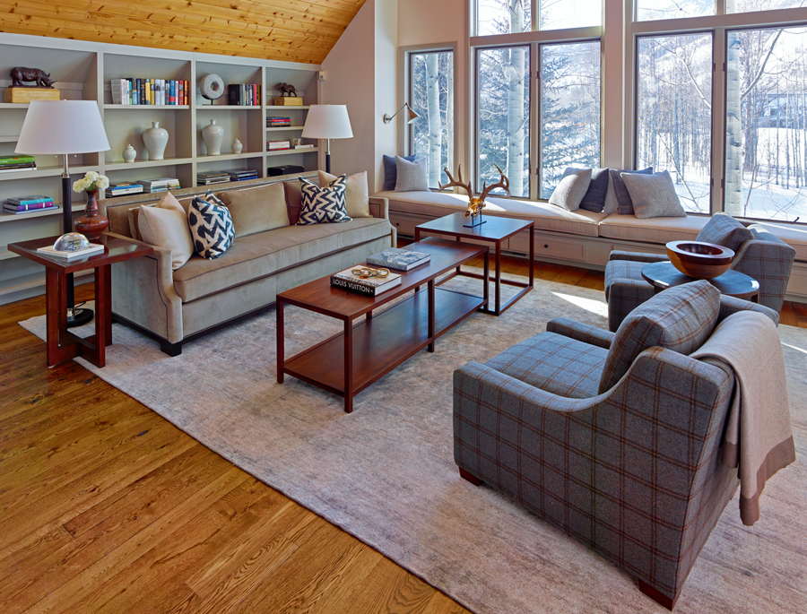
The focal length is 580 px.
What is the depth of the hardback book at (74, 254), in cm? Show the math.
Opposite edges: (37, 252), (104, 248)
Physical size ~ 37.3 cm
Apparent size = sqrt((104 - 37)**2 + (252 - 248)**2) = 67 px
Depth = focal length * physical size / apparent size = 580 * 37.3 / 67 = 322.9 cm
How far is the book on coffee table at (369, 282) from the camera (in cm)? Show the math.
Opposite edges: (335, 273), (394, 286)
Physical size ~ 32.9 cm
Apparent size = sqrt((394 - 335)**2 + (286 - 273)**2) = 60 px
Depth = focal length * physical size / apparent size = 580 * 32.9 / 60 = 318.0 cm
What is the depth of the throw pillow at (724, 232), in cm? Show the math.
Opposite edges: (711, 217), (752, 238)
Physical size ~ 28.1 cm
Apparent size = sqrt((752 - 711)**2 + (238 - 217)**2) = 46 px
Depth = focal length * physical size / apparent size = 580 * 28.1 / 46 = 354.3 cm
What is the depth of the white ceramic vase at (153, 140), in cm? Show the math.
Opposite edges: (155, 121), (155, 159)
Physical size ~ 34.3 cm
Apparent size = 159 - 121 = 38 px
Depth = focal length * physical size / apparent size = 580 * 34.3 / 38 = 523.5 cm
